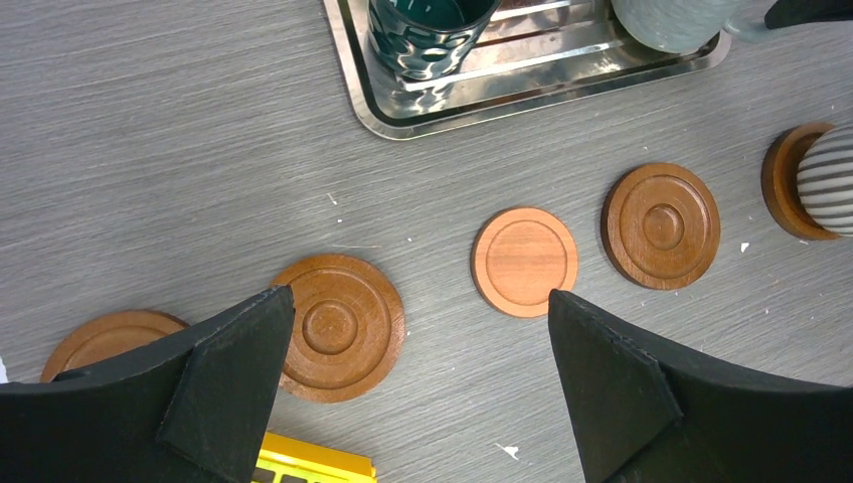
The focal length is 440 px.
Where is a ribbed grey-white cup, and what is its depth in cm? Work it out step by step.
Location: (825, 173)
Edge pixels: (824, 134), (824, 228)
Apparent span = 228 - 134 = 94 px
Physical span ≈ 8.1 cm
Distance = focal length * physical span / apparent span = 440 * 8.1 / 94 = 37.9 cm
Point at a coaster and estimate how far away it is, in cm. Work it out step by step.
Location: (350, 321)
Edge pixels: (335, 255), (345, 399)
Apparent span = sqrt((345 - 335)^2 + (399 - 255)^2) = 144 px
Physical span ≈ 10.7 cm
Distance = focal length * physical span / apparent span = 440 * 10.7 / 144 = 32.7 cm
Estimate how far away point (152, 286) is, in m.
0.310
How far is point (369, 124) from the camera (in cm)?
33.4
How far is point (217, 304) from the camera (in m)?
0.317
